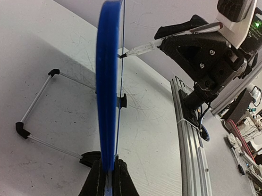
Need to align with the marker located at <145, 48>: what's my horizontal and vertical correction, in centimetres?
3.4 centimetres to the right and 5.2 centimetres up
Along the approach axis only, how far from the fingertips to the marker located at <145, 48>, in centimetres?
9.2 centimetres
